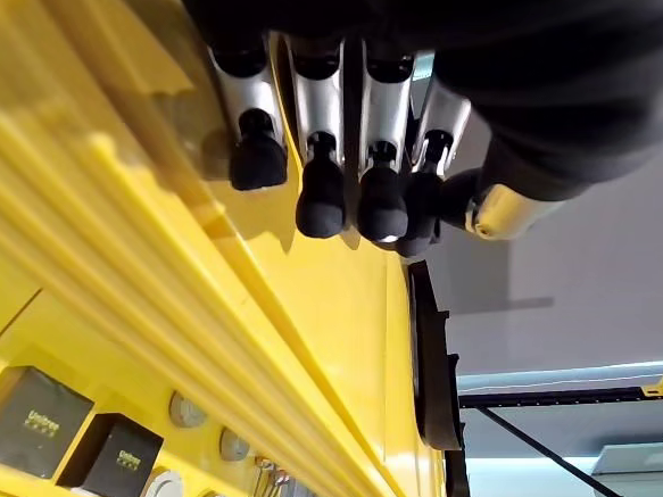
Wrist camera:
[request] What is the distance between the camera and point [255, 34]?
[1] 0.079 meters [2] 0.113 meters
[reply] [1] 0.079 meters
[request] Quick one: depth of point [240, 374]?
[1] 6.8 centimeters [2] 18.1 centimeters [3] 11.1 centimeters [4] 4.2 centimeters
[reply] [3] 11.1 centimeters
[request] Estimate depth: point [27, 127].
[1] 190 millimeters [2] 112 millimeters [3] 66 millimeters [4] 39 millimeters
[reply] [3] 66 millimeters
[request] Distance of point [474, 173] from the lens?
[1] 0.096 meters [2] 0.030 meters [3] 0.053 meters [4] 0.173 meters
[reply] [1] 0.096 meters
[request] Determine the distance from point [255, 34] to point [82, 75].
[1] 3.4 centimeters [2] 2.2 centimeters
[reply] [1] 3.4 centimeters
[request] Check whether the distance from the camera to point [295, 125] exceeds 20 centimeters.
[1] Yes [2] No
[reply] [2] No
